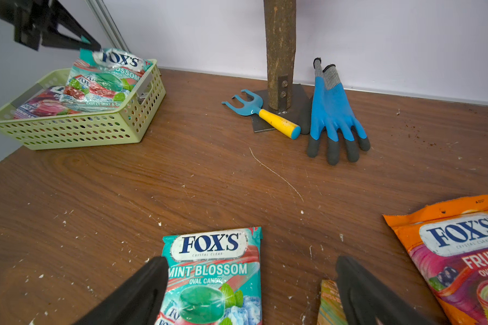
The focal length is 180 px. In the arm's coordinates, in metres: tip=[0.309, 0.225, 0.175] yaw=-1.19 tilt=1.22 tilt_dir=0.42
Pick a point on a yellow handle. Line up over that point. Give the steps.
Yellow handle: pixel (283, 125)
Where the gripper would land: (261, 308)
Offset right in the picture ≈ 0.061 m
Offset up in the picture ≈ 0.262 m
Picture right, in the arm's axes = (cos(yaw), sin(yaw)) = (cos(-1.19), sin(-1.19)) = (0.372, -0.928)
Picture up, in the arm's axes = (-sin(yaw), cos(yaw)) = (0.928, 0.372)
Move = offset right * picture right + offset up * picture up = 0.061 * (0.372, -0.928) + 0.262 * (0.928, 0.372) = (0.266, 0.041) m
Goal = tip + move = (0.309, 0.225) + (0.266, 0.041) = (0.575, 0.266) m
Length of the move = sqrt(0.266^2 + 0.041^2) = 0.269 m
Lined up already (within 0.02 m)? 0.269 >= 0.02, so no
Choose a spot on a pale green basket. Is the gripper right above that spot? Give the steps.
Pale green basket: pixel (119, 126)
Where the gripper would land: (261, 308)
Offset right in the picture ≈ -0.271 m
Offset up in the picture ≈ 0.276 m
Picture right, in the arm's axes = (cos(yaw), sin(yaw)) = (cos(-1.19), sin(-1.19)) = (0.372, -0.928)
Picture up, in the arm's axes = (-sin(yaw), cos(yaw)) = (0.928, 0.372)
Move = offset right * picture right + offset up * picture up = -0.271 * (0.372, -0.928) + 0.276 * (0.928, 0.372) = (0.155, 0.354) m
Goal = tip + move = (0.309, 0.225) + (0.155, 0.354) = (0.464, 0.579) m
Length of the move = sqrt(0.155^2 + 0.354^2) = 0.386 m
Lined up (within 0.02 m)? 0.386 >= 0.02, so no
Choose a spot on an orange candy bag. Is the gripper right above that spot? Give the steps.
Orange candy bag: pixel (446, 235)
Where the gripper would land: (261, 308)
Offset right in the picture ≈ 0.226 m
Offset up in the picture ≈ 0.064 m
Picture right, in the arm's axes = (cos(yaw), sin(yaw)) = (cos(-1.19), sin(-1.19)) = (0.372, -0.928)
Picture up, in the arm's axes = (-sin(yaw), cos(yaw)) = (0.928, 0.372)
Move = offset right * picture right + offset up * picture up = 0.226 * (0.372, -0.928) + 0.064 * (0.928, 0.372) = (0.143, -0.186) m
Goal = tip + move = (0.309, 0.225) + (0.143, -0.186) = (0.452, 0.039) m
Length of the move = sqrt(0.143^2 + (-0.186)^2) = 0.235 m
Lined up (within 0.02 m)? 0.235 >= 0.02, so no
